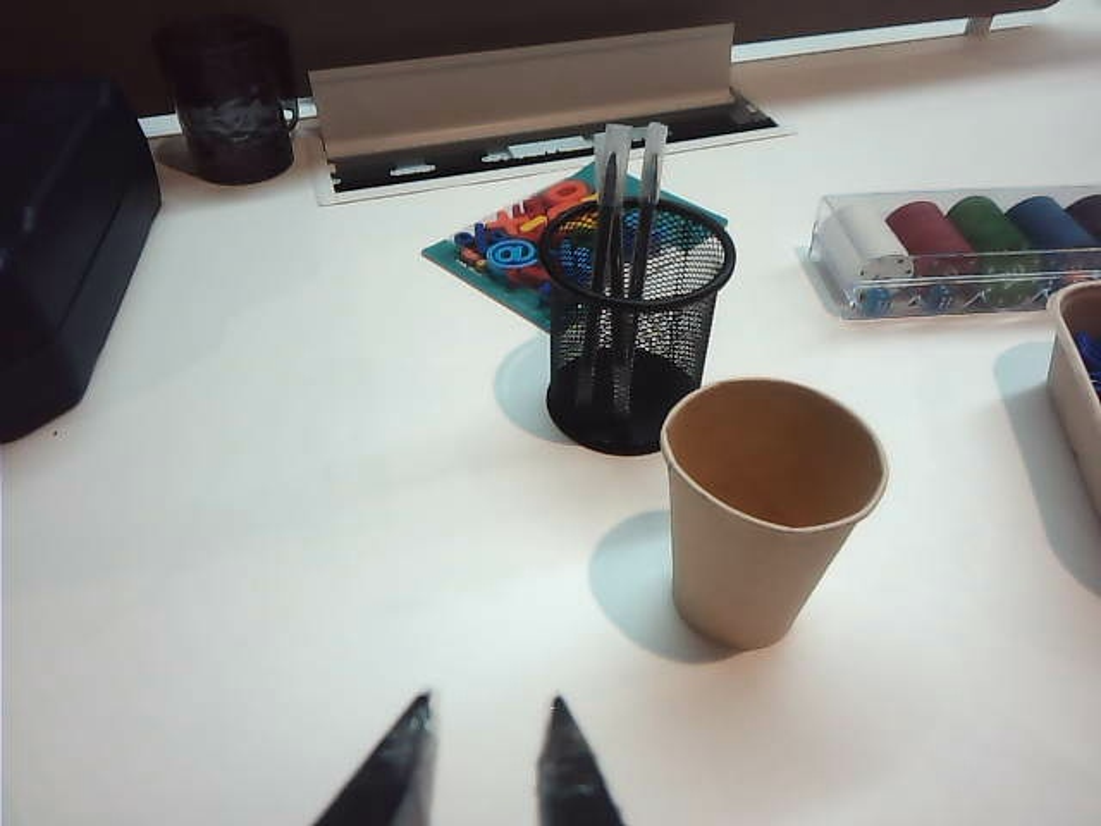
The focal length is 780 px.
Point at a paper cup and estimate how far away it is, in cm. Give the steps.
Pixel: (778, 468)
Edges: (675, 597), (819, 393)
Apparent size = √((819 - 675)² + (597 - 393)²) = 250 px
Real size ≈ 10.1 cm
Depth = focal length · real size / apparent size = 780 · 10.1 / 250 = 31.5 cm
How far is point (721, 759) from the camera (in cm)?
28.8
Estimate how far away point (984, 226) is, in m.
0.486
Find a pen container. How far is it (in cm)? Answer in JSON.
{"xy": [628, 322], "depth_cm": 33.7}
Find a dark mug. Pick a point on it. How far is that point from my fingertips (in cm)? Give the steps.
Where the fingertips would meet: at (488, 728), depth ≈ 9.5 cm
Dark mug: at (224, 61), depth ≈ 54.3 cm
Ahead = object depth - fingertip depth = 54.3 - 9.5 = 44.8 cm
Right of the fingertips ≈ -22.7 cm
Down from the fingertips ≈ -28.3 cm
Distance = √(ahead² + right² + down²) = √(44.8² + (-22.7)² + (-28.3)²) = 57.6 cm
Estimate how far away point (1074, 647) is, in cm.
32.0
